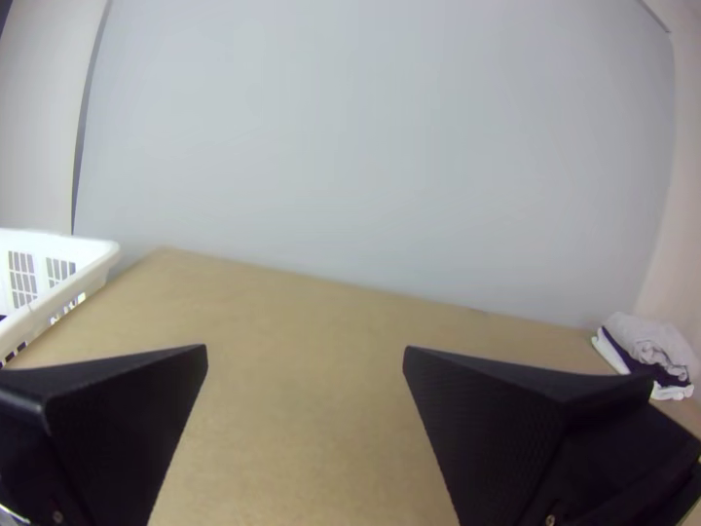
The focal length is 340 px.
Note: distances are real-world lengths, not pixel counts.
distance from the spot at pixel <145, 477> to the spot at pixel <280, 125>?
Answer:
about 71.7 cm
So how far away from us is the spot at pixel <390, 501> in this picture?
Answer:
about 19.3 cm
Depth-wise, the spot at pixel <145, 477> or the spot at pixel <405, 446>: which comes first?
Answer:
the spot at pixel <145, 477>
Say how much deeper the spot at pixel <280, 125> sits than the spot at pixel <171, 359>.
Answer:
about 59.7 cm
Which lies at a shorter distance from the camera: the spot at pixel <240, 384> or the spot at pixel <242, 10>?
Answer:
the spot at pixel <240, 384>
